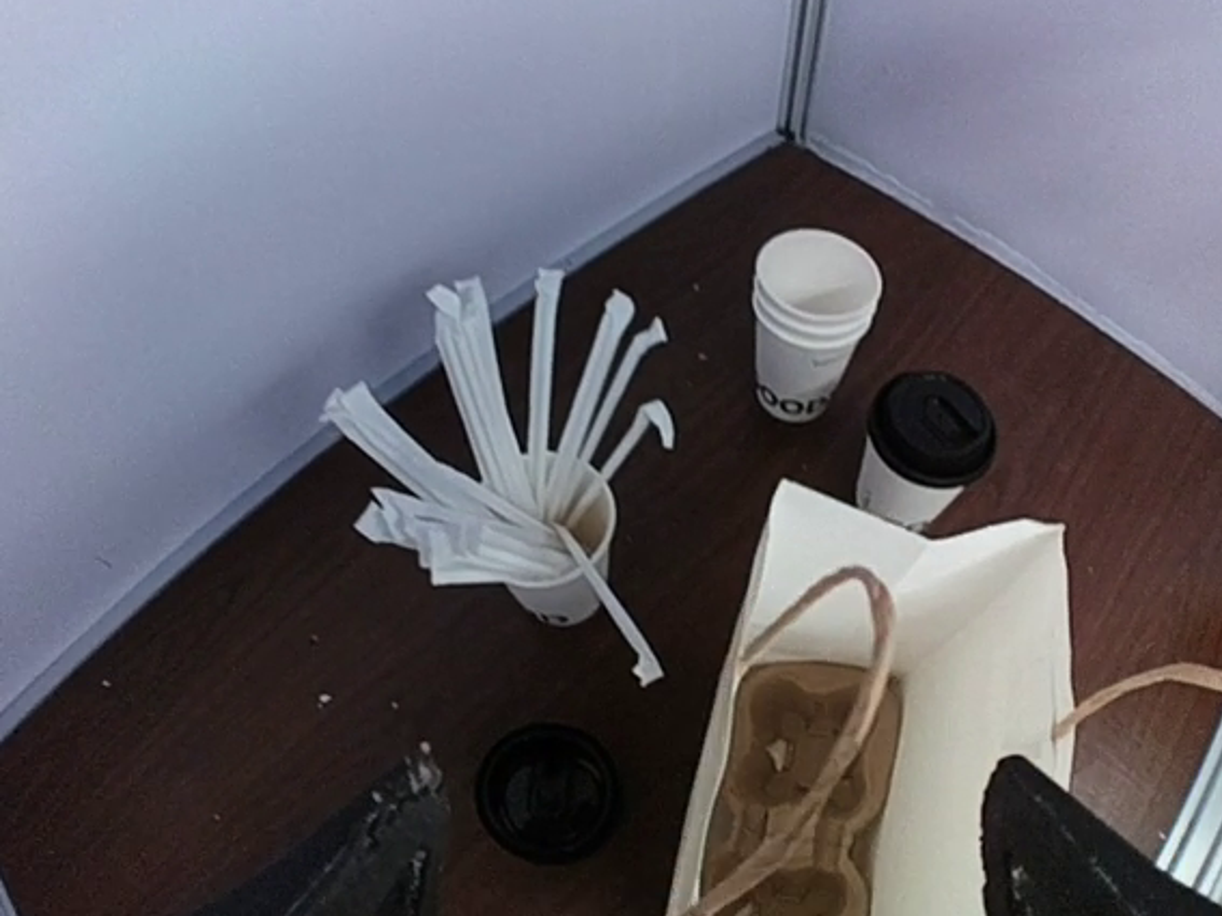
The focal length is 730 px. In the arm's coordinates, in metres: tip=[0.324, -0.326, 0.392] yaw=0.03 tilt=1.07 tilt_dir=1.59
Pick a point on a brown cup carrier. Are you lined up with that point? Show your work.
Brown cup carrier: pixel (811, 759)
Going straight down, the gripper lands at: (696, 877)
Error right in the image ~ 0.072 m
Error up in the image ~ 0.075 m
Image right, in the arm's axes = (cos(yaw), sin(yaw)) = (cos(0.03), sin(0.03)) = (1.000, 0.030)
Image up, in the arm's axes = (-sin(yaw), cos(yaw)) = (-0.030, 1.000)
Move = error right * image right + error up * image up = 0.072 * (1.000, 0.030) + 0.075 * (-0.030, 1.000) = (0.070, 0.077) m
Goal = tip + move = (0.324, -0.326) + (0.070, 0.077) = (0.394, -0.249) m
Distance to move = sqrt(0.070**2 + 0.077**2) = 0.104 m
Lined up (within 0.02 m)? 0.104 >= 0.02, so no
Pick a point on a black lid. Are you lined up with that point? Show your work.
Black lid: pixel (548, 798)
Going straight down, the gripper lands at: (696, 877)
Error right in the image ~ -0.092 m
Error up in the image ~ 0.045 m
Image right, in the arm's axes = (cos(yaw), sin(yaw)) = (cos(0.03), sin(0.03)) = (1.000, 0.030)
Image up, in the arm's axes = (-sin(yaw), cos(yaw)) = (-0.030, 1.000)
Move = error right * image right + error up * image up = -0.092 * (1.000, 0.030) + 0.045 * (-0.030, 1.000) = (-0.093, 0.042) m
Goal = tip + move = (0.324, -0.326) + (-0.093, 0.042) = (0.231, -0.284) m
Distance to move = sqrt((-0.093)**2 + 0.042**2) = 0.102 m
Lined up (within 0.02 m)? 0.102 >= 0.02, so no
